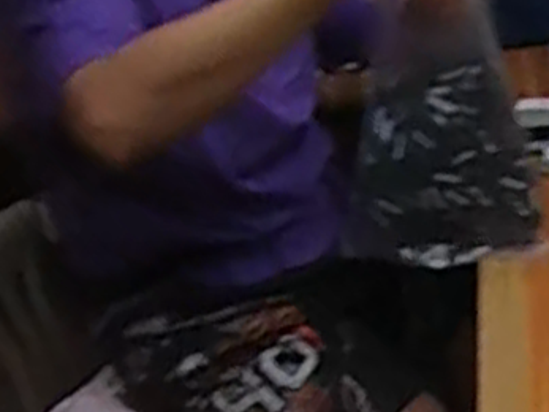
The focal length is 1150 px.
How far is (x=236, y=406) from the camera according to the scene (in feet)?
3.830

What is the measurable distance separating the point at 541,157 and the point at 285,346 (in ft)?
1.071

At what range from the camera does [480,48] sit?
3.316 ft

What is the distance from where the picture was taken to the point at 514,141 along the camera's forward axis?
99.5 centimetres

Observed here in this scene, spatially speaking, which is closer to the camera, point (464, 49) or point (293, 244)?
point (464, 49)

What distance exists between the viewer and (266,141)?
1.155 metres

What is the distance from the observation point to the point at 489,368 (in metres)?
0.835

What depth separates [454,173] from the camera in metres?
1.017

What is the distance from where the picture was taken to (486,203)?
39.18 inches

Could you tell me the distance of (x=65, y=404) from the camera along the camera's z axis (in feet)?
4.360

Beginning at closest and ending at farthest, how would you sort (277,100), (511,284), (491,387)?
1. (491,387)
2. (511,284)
3. (277,100)

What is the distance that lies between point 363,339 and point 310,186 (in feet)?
0.563

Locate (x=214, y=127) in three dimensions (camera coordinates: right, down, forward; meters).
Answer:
(-0.056, -0.073, 1.084)

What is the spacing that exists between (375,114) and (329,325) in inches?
11.06

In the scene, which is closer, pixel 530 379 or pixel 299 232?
pixel 530 379

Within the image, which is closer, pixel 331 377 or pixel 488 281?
pixel 488 281

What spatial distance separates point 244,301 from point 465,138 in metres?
0.326

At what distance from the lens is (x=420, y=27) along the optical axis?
1020 millimetres

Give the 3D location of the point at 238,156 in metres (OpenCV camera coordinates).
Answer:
(-0.035, -0.048, 1.119)

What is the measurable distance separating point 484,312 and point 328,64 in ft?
2.123

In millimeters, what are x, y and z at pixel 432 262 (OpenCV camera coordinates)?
(143, 51, 1036)

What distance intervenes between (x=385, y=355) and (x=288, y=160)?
0.754 ft

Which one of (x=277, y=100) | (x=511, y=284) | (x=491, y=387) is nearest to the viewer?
(x=491, y=387)
